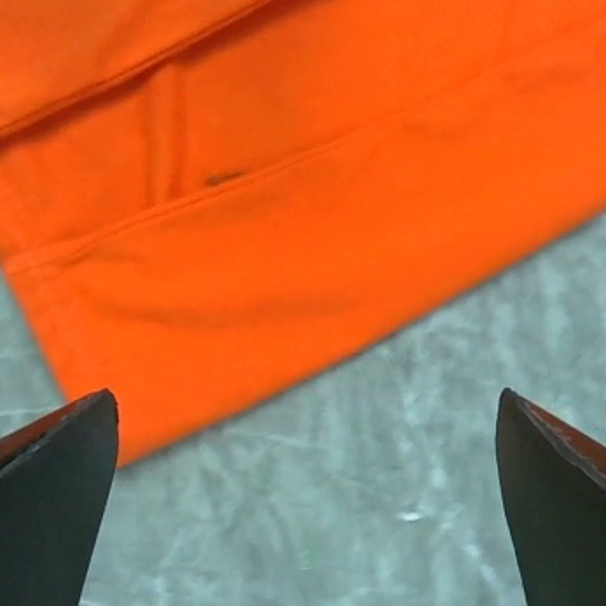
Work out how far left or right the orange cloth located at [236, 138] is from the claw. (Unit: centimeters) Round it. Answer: 3 centimeters to the left, roughly.
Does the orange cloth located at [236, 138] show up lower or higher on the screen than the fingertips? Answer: In the image, the orange cloth located at [236, 138] appears higher than the fingertips.
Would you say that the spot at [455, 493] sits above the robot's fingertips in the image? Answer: No.
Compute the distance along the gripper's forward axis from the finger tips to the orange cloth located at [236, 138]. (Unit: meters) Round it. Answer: Approx. 0.16 meters.
